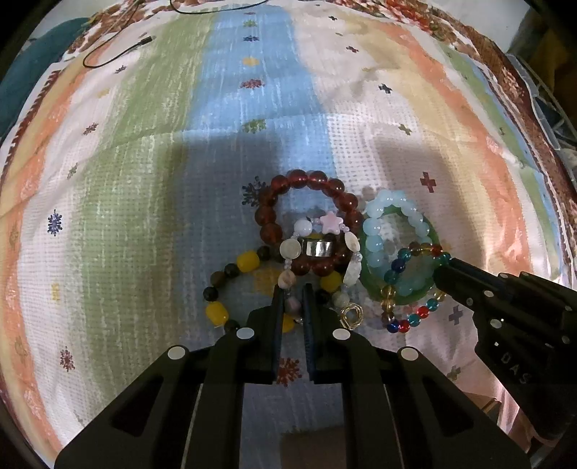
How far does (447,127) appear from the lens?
19.0 centimetres

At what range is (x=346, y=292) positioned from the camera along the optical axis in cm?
13.6

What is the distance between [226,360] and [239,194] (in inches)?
4.27

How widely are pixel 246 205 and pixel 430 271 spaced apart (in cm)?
14.0

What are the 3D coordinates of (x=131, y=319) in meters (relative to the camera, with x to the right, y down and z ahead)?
(-0.105, 0.053, 0.110)

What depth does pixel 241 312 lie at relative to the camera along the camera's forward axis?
0.412 ft

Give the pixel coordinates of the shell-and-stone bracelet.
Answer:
(289, 278)

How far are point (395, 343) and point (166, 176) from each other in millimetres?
202

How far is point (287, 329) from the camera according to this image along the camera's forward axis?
122mm

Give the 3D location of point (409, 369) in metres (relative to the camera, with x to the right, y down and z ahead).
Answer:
(0.038, 0.042, 0.055)

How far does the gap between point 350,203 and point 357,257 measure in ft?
0.13

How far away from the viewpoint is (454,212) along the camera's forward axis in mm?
160

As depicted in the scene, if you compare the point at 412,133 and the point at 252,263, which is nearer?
the point at 252,263

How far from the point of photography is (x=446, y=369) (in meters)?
0.13

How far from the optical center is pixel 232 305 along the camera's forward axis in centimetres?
12.6

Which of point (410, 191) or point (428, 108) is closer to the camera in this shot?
point (410, 191)

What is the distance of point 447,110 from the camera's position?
20.2 centimetres
